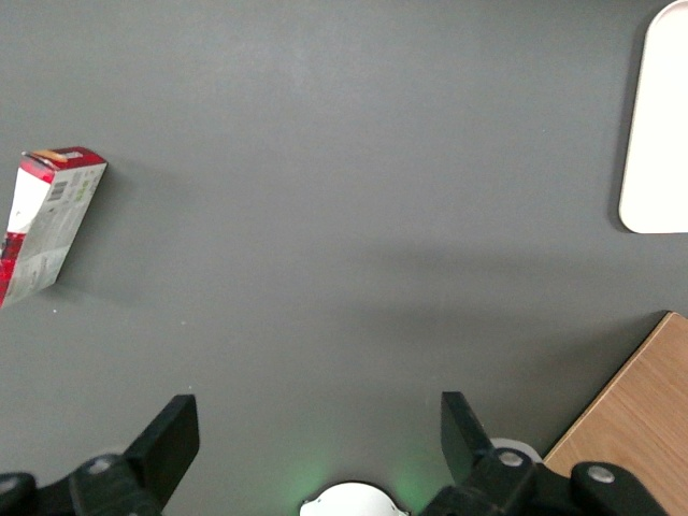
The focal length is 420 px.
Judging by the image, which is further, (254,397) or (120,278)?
(254,397)

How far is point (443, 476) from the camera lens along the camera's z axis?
0.68 m

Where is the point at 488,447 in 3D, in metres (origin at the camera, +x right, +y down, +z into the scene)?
(0.038, 0.050, 0.113)

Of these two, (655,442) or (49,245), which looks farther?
(49,245)

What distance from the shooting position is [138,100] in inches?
21.17

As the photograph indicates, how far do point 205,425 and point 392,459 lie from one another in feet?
1.02

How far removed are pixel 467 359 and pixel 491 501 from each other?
1.844 ft

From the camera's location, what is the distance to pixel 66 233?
0.57m

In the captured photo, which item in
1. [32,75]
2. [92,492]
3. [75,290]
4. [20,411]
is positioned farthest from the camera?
[20,411]

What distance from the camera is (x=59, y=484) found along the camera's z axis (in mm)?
106

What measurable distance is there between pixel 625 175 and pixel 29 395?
949 millimetres

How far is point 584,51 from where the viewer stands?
491 millimetres

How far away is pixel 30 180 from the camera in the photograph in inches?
18.68

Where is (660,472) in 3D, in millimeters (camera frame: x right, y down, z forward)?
(365, 243, 484)

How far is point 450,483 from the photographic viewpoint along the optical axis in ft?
2.24

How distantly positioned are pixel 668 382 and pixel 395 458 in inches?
15.69

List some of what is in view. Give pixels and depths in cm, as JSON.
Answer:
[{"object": "box", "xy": [45, 224], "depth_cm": 51.6}]

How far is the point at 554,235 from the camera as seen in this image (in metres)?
0.56
